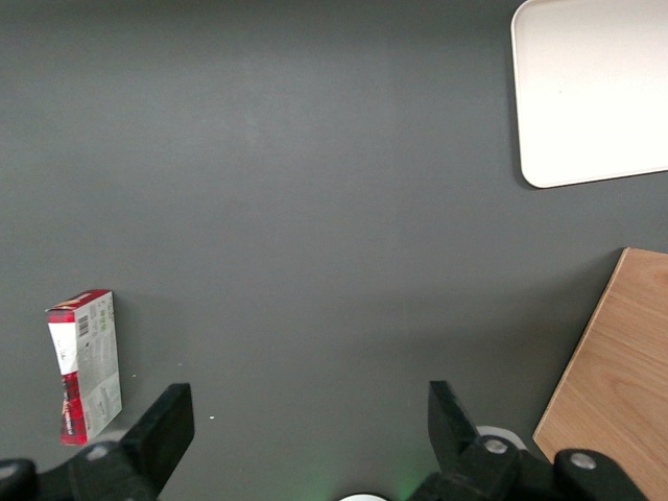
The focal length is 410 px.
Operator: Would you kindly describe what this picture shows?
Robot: A robot gripper is above a dark grey surface with a small red and white carton on the left, a pale rounded-corner item at the top right and a wood-grain item at the lower right.
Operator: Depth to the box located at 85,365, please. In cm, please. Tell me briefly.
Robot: The depth of the box located at 85,365 is 59.7 cm.
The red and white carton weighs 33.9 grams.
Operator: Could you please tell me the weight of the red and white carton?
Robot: The red and white carton weighs 33.9 grams.
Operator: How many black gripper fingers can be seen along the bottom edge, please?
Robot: There are two black gripper fingers.
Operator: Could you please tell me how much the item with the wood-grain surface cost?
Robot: Sorry, I can't tell from the photo.
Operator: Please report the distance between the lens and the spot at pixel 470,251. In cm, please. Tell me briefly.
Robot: The spot at pixel 470,251 lies at roughly 63.5 cm from the camera.
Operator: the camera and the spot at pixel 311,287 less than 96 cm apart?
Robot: Yes
